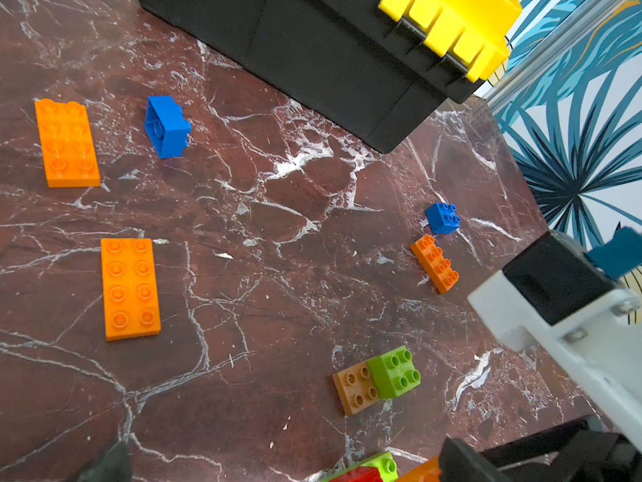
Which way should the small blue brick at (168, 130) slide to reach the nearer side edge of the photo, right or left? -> left
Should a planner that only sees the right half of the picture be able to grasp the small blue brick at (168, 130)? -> no
